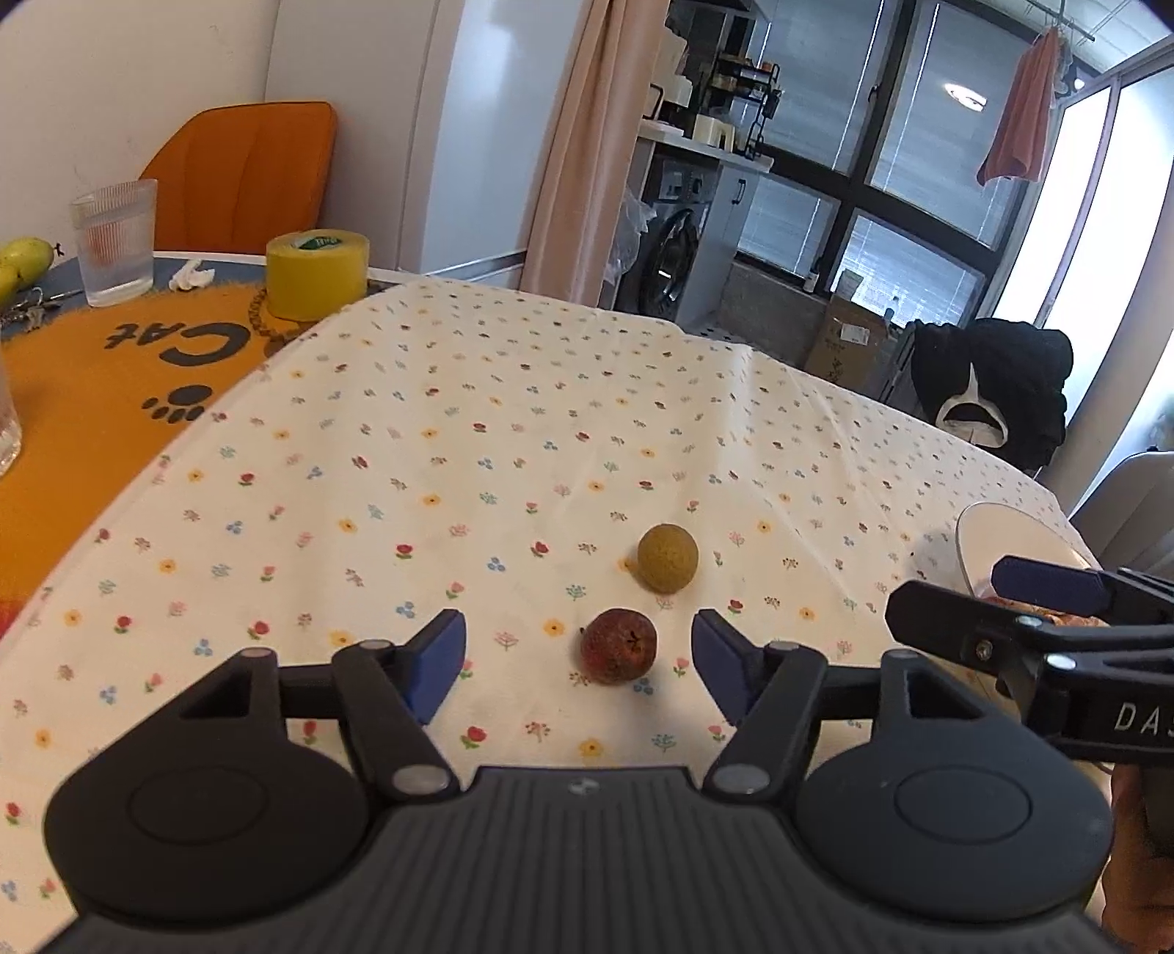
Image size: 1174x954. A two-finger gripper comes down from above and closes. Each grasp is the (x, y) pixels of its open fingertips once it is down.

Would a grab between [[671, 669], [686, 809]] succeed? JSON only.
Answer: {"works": false, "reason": "slips"}

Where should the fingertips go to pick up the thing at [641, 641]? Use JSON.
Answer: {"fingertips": [[622, 600], [631, 724]]}

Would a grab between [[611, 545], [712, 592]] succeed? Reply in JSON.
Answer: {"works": true}

